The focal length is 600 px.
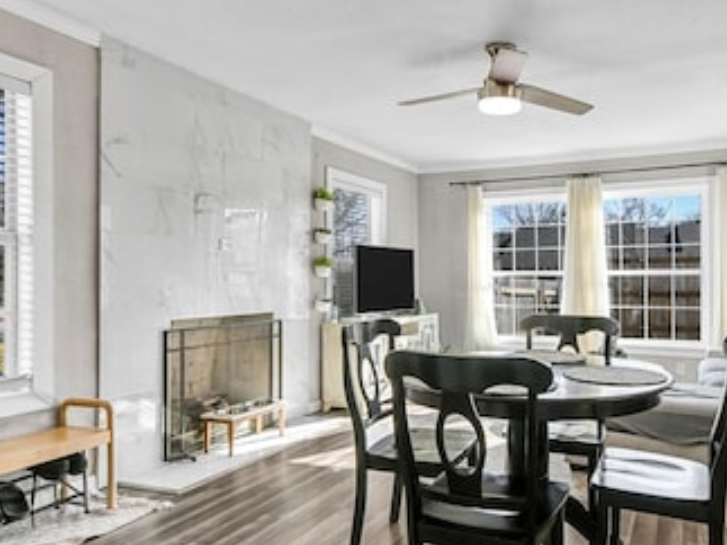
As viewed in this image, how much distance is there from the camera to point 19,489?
3.26 m

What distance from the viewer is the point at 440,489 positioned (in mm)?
2003

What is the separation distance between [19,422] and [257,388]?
5.89ft

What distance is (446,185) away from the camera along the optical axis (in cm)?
709

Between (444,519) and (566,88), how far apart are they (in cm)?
335

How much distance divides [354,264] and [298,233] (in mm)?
904

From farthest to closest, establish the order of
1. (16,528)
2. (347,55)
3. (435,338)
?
(435,338), (347,55), (16,528)

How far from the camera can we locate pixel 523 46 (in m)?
3.44

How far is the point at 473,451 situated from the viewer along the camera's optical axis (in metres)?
2.01

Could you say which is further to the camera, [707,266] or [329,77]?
[707,266]

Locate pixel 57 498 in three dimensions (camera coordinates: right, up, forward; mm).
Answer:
(-1589, -1213, 3477)

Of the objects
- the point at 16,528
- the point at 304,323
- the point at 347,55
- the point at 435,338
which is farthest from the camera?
the point at 435,338

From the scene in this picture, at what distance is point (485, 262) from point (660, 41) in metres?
3.76

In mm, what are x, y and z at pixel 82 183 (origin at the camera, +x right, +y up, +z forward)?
(-1527, 495, 3655)

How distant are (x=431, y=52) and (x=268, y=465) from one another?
2849 millimetres

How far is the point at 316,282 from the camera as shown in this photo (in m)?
5.58

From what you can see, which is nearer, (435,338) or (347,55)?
(347,55)

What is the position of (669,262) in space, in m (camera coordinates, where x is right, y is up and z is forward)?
(3.24, 0.11, 5.83)

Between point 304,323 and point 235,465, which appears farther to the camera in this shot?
point 304,323

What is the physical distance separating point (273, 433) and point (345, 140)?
285 centimetres

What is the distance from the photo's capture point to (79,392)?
3639 millimetres

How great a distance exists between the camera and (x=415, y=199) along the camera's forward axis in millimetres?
7254

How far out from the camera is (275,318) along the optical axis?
507 centimetres
